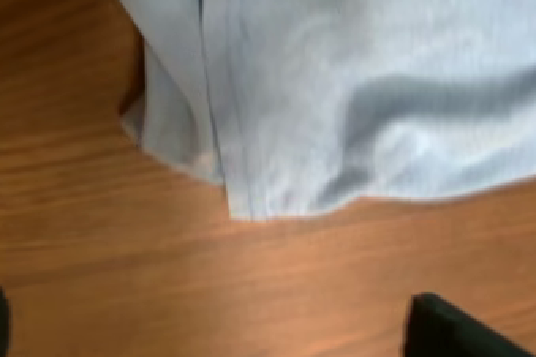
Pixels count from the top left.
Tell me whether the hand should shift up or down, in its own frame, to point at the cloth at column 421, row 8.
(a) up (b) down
(a) up
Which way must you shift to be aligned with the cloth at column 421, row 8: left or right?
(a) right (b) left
(a) right
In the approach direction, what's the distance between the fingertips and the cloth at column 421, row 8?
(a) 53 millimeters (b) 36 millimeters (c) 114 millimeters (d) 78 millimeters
(c) 114 millimeters
